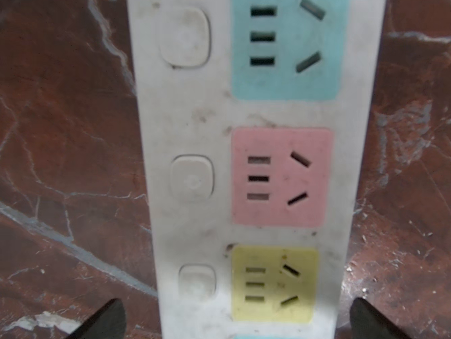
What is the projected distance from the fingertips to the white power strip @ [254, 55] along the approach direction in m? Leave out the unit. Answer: 0.018
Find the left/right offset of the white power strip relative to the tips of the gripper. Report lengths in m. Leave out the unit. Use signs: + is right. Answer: 0.005
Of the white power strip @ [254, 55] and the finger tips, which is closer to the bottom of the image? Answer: the finger tips
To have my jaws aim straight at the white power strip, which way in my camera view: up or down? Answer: up
